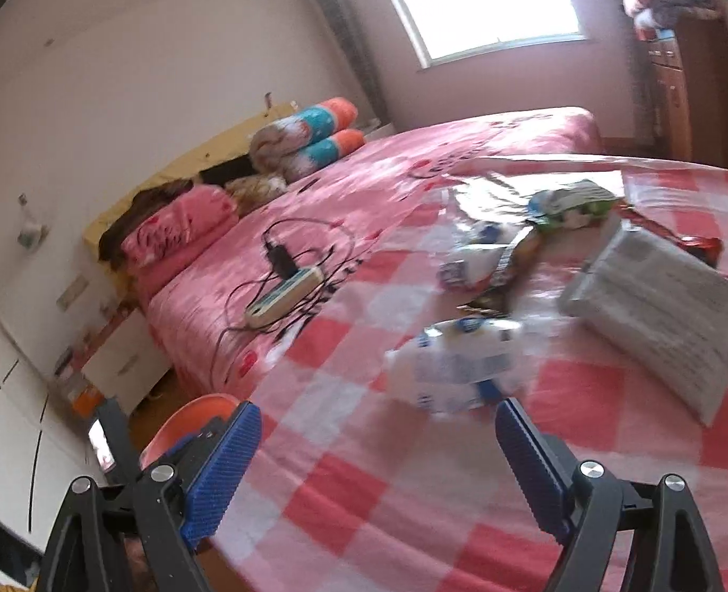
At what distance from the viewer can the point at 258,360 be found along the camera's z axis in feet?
1.617

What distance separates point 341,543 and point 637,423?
0.180 m

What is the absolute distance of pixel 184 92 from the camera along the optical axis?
5.849ft

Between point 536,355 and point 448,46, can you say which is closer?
point 536,355

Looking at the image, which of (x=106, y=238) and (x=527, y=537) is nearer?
(x=527, y=537)

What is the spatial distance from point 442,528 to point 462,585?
0.035 meters

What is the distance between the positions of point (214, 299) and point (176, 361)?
37.4 cm

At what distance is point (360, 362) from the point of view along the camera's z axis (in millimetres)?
259

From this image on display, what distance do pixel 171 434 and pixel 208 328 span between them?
0.327 metres

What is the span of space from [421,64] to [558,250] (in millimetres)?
2867

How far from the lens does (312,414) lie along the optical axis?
0.237 meters

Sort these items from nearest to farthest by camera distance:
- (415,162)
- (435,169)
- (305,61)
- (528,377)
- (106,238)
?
(528,377), (435,169), (415,162), (106,238), (305,61)

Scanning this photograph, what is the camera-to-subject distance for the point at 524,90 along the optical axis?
1.946m

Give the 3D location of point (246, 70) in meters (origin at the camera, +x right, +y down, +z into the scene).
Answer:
(-0.977, -1.838, 2.069)

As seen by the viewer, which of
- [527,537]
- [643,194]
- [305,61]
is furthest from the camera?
[305,61]

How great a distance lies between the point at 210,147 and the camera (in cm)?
197.7

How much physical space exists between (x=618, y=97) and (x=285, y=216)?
2401mm

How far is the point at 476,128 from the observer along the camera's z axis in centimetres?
126.8

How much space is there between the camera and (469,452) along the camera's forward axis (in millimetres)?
162

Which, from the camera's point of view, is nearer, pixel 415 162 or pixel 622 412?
pixel 622 412

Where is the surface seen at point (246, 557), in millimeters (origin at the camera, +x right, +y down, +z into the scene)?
(-81, 170, 154)

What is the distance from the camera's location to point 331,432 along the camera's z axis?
215mm

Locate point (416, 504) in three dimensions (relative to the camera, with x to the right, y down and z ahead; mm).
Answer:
(27, 113, 151)
